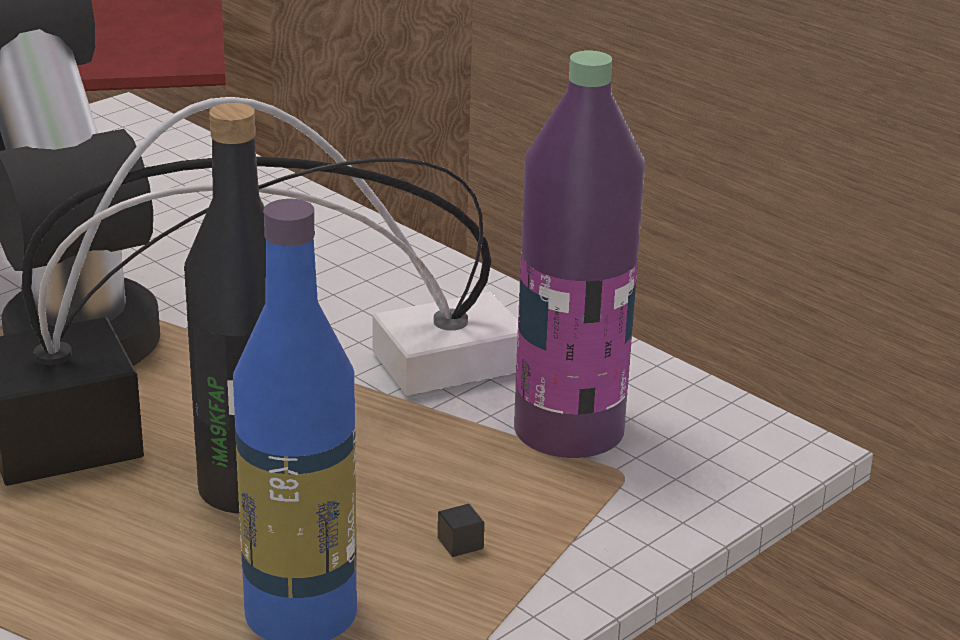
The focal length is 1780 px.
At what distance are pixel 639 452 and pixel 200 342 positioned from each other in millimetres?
363

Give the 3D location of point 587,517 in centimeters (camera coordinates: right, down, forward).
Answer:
(7.9, 14.5, 130.9)

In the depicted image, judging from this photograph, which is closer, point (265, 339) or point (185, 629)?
point (265, 339)

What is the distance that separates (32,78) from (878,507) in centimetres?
175.3

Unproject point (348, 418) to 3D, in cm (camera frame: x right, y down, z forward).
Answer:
(-8.2, 6.2, 111.4)

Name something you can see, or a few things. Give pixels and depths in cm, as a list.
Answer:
- bottle (578,269): 129.6 cm

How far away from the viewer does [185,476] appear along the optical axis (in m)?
1.342

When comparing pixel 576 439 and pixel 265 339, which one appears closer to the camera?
pixel 265 339

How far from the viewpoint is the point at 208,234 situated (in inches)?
47.77

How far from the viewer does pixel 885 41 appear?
182.24 inches

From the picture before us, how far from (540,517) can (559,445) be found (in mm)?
83

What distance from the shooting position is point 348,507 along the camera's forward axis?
114.5cm

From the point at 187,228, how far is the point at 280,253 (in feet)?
2.206

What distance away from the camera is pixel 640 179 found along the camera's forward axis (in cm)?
128.8

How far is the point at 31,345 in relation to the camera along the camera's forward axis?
135.3 centimetres

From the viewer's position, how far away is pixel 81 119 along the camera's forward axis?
1.435m

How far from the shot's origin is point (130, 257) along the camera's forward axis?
1293 millimetres

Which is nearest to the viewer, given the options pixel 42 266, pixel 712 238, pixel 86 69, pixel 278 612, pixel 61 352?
pixel 278 612
